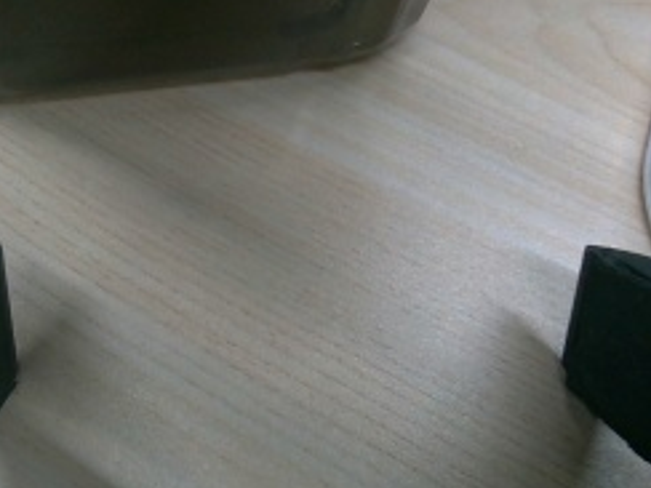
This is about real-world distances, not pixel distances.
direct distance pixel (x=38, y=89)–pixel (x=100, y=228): 0.035 m
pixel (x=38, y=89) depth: 0.112 m
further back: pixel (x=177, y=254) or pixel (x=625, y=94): pixel (x=625, y=94)
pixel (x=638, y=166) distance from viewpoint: 0.127 m
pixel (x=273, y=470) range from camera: 0.092 m
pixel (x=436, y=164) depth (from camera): 0.121 m
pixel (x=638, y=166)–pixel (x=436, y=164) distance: 0.041 m
